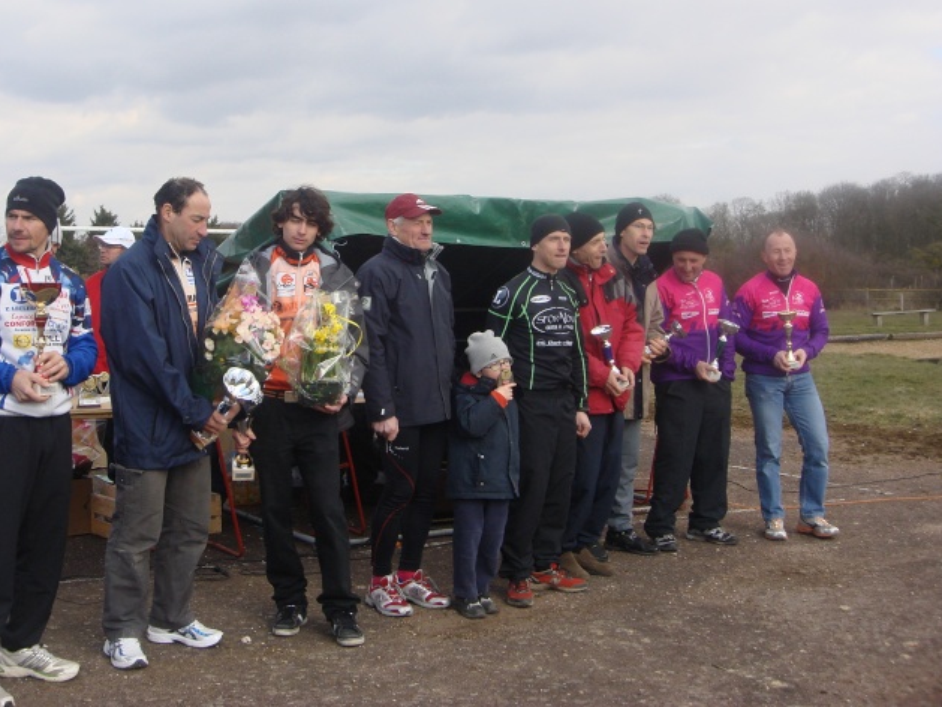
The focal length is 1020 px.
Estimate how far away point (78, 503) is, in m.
6.637
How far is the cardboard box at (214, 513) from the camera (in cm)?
652.0
